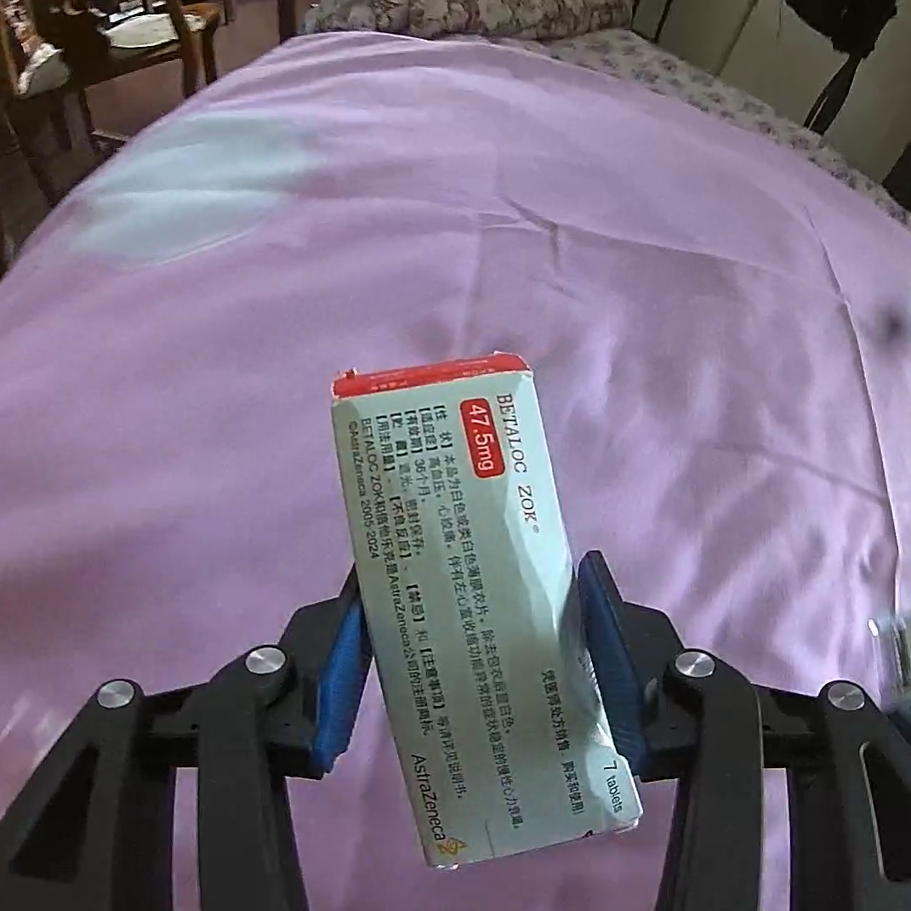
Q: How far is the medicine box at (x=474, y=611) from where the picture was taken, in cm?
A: Estimated at 9.5 cm.
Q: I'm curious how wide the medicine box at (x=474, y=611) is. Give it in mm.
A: About 41 mm across.
